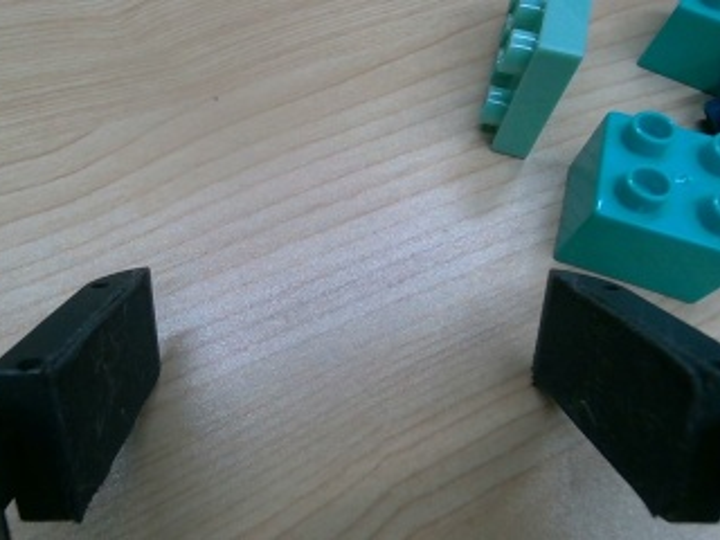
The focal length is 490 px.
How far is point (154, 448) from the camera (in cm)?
9.5
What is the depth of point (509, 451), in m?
0.095
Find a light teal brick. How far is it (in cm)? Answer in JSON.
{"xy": [536, 68], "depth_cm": 10.7}
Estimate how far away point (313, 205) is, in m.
0.122
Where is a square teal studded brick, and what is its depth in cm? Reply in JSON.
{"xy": [667, 203], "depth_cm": 9.9}
